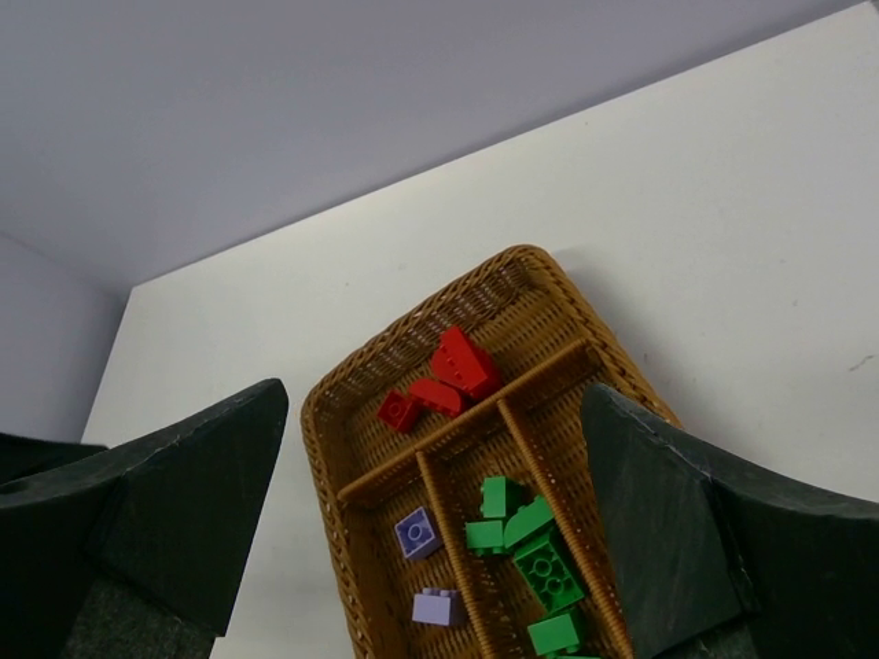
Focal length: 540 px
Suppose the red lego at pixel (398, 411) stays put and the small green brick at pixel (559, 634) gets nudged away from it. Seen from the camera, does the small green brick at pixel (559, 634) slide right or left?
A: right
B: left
A
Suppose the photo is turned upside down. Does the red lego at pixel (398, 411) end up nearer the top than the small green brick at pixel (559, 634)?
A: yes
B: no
B
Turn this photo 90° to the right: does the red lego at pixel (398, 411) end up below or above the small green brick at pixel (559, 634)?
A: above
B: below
A
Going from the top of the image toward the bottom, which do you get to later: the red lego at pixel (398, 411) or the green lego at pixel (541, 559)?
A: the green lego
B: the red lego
A
